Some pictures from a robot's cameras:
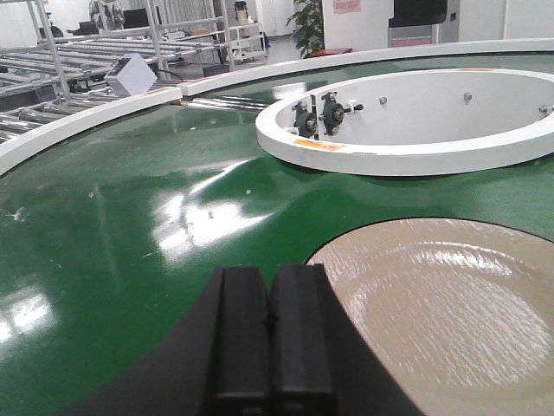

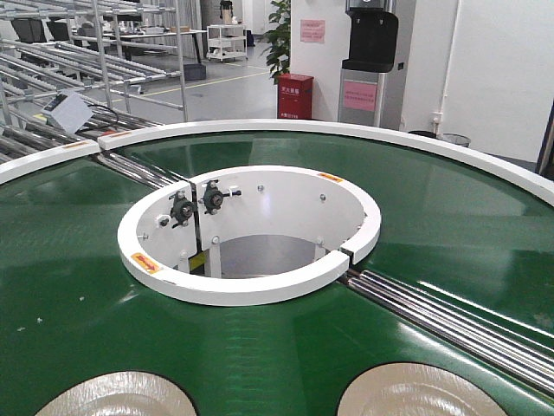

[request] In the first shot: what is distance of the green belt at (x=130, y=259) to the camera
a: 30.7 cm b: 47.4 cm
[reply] b
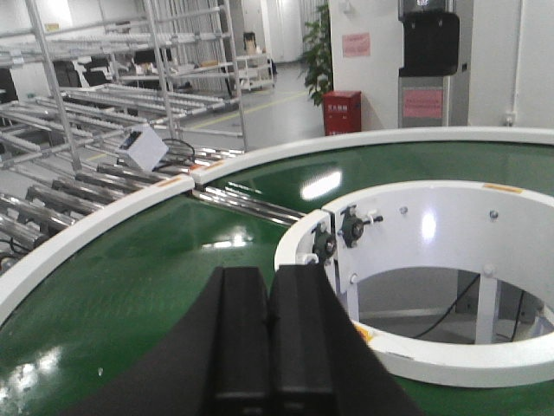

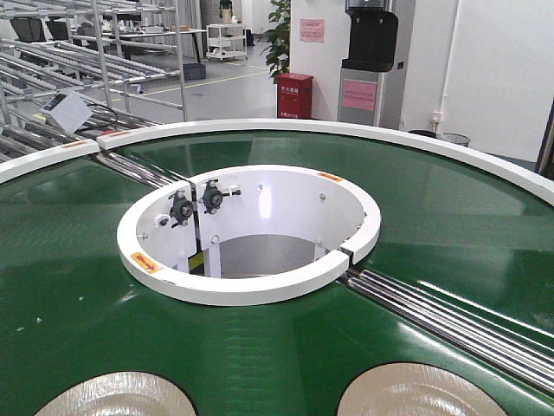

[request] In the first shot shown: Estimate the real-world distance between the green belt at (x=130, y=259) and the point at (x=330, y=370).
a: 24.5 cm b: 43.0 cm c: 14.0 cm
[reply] b
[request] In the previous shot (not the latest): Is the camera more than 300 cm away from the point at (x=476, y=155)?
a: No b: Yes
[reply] a
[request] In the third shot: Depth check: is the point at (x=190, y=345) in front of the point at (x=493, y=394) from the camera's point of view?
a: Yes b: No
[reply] a
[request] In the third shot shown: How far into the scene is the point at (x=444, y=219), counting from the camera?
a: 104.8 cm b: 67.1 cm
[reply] a
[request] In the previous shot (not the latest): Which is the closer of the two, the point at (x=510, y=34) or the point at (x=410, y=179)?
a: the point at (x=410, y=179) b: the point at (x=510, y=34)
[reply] a
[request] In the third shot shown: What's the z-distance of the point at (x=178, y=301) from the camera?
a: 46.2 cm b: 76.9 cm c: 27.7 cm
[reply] b
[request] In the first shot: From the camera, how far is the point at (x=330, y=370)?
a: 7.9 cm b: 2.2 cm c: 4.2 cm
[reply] a
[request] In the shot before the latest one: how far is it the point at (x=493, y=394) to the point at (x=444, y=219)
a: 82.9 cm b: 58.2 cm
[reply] b
